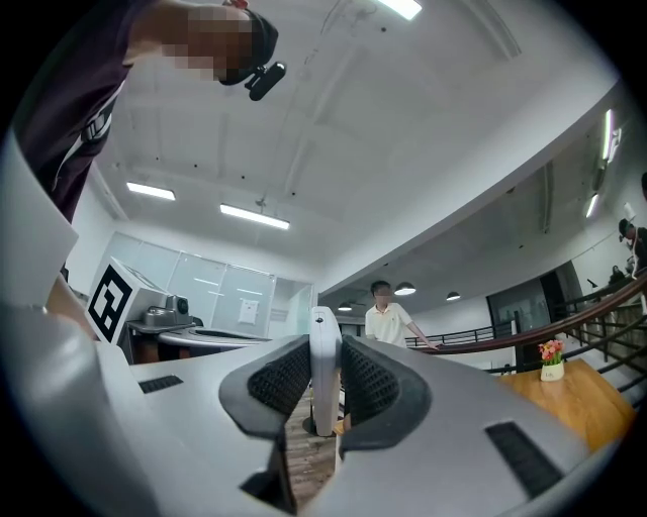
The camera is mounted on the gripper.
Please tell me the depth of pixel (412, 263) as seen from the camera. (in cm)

About 427.3cm from the camera.

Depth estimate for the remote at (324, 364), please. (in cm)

I'd estimate 11.6cm.

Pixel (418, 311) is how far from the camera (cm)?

573.8cm.

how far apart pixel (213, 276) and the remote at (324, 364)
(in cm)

My estimate is 387.6cm.

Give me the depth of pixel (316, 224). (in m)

About 3.961m.

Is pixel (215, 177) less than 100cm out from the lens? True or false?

false

